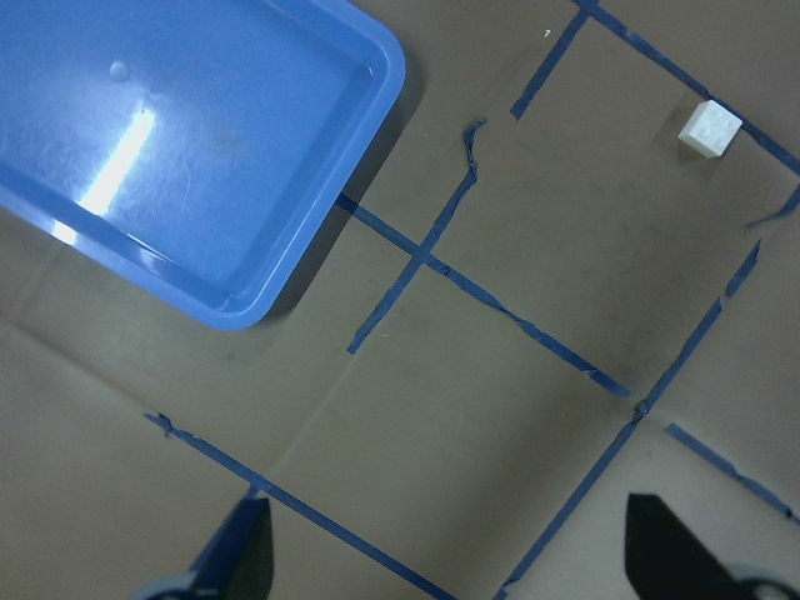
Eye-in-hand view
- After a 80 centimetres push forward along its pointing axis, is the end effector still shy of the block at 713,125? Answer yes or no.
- No.
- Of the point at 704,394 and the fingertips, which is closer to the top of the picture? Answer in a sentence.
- The point at 704,394 is closer to the top edge than the fingertips.
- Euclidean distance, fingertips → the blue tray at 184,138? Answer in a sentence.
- The separation between the fingertips and the blue tray at 184,138 measures 40.0 centimetres.
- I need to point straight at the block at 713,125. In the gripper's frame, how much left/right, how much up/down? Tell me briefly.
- Shift 23.4 centimetres to the right and 16.9 centimetres up.
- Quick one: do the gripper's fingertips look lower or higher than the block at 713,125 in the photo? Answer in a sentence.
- In the photo, the gripper's fingertips appear lower than the block at 713,125.
